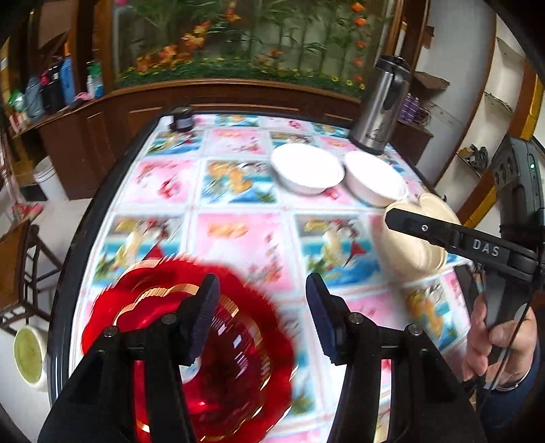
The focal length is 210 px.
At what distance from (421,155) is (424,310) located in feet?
5.71

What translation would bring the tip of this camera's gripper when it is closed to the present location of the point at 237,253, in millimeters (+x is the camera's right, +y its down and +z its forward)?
(-32, 4, 142)

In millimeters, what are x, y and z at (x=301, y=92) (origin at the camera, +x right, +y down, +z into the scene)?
(245, -809, 1097)

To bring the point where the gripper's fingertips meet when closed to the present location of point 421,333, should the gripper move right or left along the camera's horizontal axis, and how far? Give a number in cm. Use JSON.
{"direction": "right", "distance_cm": 6.4}

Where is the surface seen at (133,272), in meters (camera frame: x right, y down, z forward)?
(-0.134, 0.051, 0.185)

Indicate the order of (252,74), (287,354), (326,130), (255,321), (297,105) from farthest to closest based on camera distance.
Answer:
(297,105) → (252,74) → (326,130) → (255,321) → (287,354)

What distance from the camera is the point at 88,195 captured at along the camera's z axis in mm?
1199

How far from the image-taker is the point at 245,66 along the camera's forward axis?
3.340 feet

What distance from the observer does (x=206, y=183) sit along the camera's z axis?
1.165ft

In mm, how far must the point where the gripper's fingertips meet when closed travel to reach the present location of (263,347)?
91

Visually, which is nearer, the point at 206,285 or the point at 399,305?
the point at 206,285

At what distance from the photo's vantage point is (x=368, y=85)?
0.45 meters

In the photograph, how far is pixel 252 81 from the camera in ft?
3.36

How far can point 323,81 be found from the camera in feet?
3.68

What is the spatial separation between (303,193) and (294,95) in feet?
3.46

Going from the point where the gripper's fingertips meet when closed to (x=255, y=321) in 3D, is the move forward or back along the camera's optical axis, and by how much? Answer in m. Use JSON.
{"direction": "forward", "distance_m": 0.056}

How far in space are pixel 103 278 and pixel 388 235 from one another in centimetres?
40.7

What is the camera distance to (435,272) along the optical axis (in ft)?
0.76

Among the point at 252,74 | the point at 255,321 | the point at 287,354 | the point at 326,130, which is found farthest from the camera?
the point at 252,74

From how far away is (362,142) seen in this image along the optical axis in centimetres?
54.0

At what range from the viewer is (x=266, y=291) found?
242mm

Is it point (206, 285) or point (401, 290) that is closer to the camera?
point (206, 285)

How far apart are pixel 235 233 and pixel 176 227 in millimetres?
87

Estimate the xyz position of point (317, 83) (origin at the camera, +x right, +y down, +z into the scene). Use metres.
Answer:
(0.366, -0.917, 1.122)

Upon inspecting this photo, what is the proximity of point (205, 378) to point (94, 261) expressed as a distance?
21.5 centimetres

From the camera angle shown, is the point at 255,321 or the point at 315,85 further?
the point at 315,85

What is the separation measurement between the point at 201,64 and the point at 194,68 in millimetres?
45
